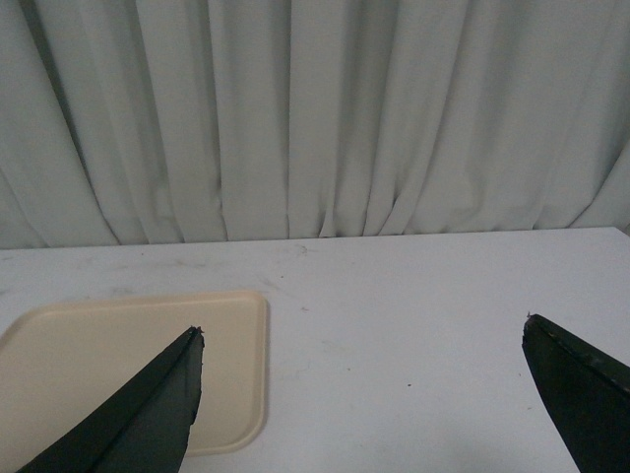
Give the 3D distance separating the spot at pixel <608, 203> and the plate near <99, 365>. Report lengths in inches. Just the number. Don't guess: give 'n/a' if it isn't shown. 30.4
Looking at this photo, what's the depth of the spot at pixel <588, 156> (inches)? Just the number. 22.9
